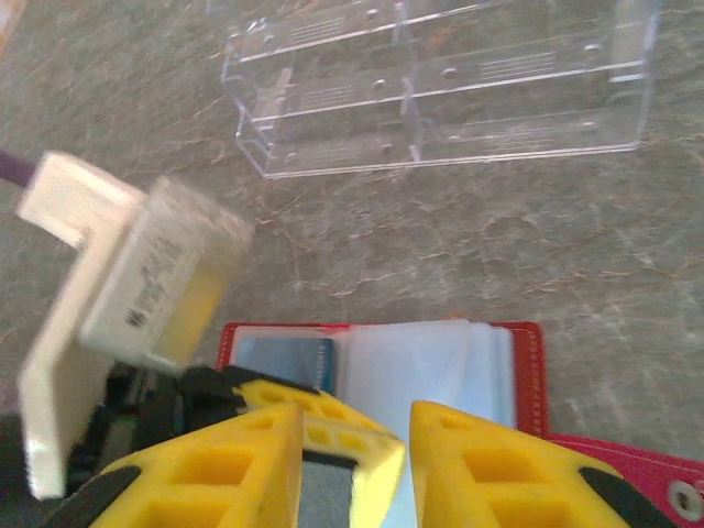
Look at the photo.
Q1. Looking at a see-through print of this image from the printed side, is the blue card near (x=287, y=362) to the right or left of the red wallet near (x=531, y=367)?
[a] left
[b] right
A1. [a] left

Q2. If this photo were cut into a left photo and a right photo, which one, right or left, would the red wallet near (x=531, y=367) mostly fit into?
[a] right
[b] left
A2. [a] right

